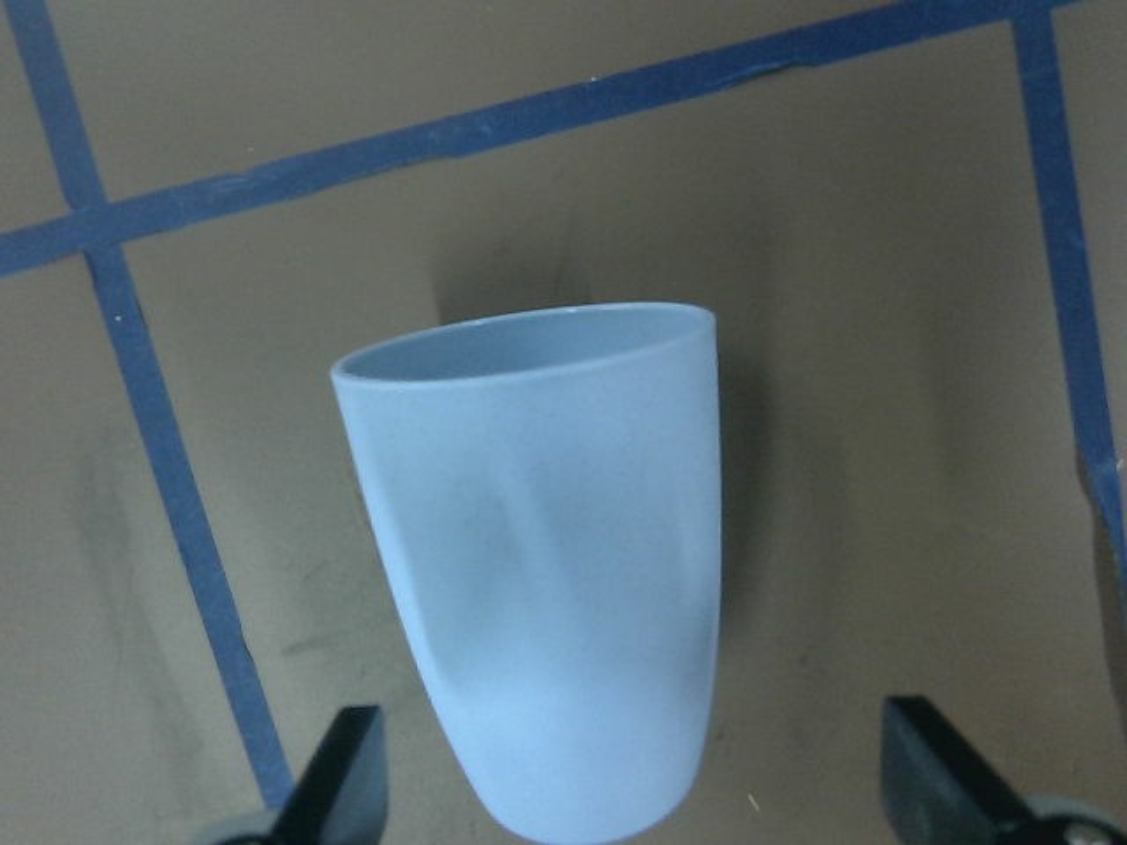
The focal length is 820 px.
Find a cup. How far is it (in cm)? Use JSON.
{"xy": [537, 448], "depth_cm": 13.8}
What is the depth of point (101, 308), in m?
0.208
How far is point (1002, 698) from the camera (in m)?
0.226
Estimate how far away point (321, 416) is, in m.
0.212
